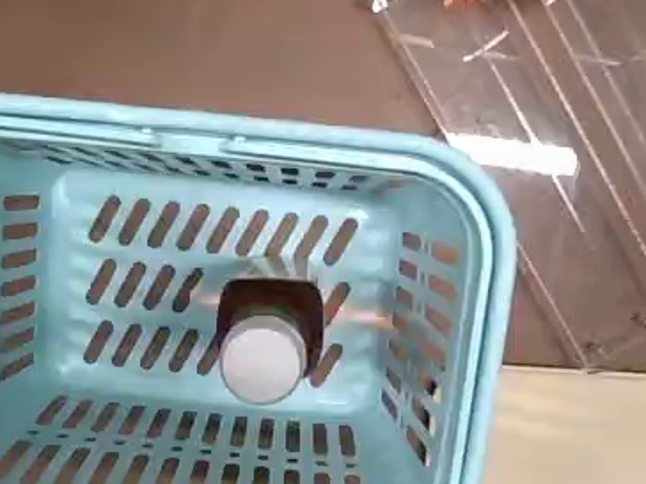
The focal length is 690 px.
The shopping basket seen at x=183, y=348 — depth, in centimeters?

51.5cm.

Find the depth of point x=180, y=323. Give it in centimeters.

51.1cm.

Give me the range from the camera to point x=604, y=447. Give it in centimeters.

53.1cm.

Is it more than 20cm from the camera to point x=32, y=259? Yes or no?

Yes.

